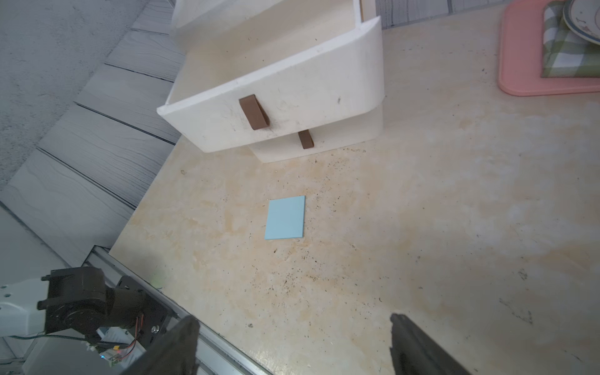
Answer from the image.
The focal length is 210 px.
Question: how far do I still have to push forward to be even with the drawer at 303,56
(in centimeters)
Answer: 16.0

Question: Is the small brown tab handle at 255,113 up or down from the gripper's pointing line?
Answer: up

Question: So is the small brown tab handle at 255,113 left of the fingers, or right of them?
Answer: left

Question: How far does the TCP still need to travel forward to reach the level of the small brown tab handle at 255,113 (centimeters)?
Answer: 18.8

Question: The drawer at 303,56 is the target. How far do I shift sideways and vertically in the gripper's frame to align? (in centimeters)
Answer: 0.5 right, then 10.9 up

